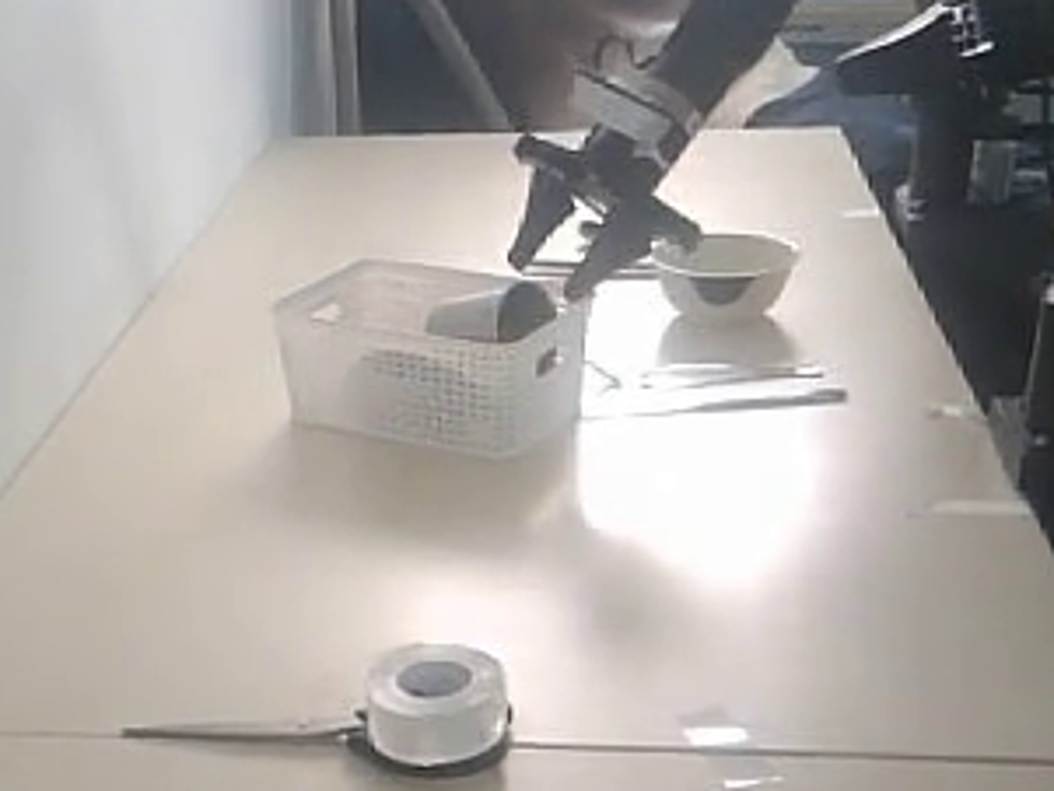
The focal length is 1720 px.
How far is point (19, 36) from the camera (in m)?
1.07
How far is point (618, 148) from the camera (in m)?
1.07
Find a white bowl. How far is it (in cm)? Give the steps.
Pixel: (723, 278)
Edges: (660, 278), (789, 278)
Size in the image = 789 - 660 = 129 px
Actual size ≈ 9.5 cm
Depth = focal length · actual size / size in the image = 1720 · 9.5 / 129 = 126.7 cm
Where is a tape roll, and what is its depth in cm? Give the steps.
Pixel: (435, 705)
Edges: (365, 708), (509, 708)
Size in the image = 509 - 365 = 144 px
Actual size ≈ 6.6 cm
Depth = focal length · actual size / size in the image = 1720 · 6.6 / 144 = 78.8 cm
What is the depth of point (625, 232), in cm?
109.9
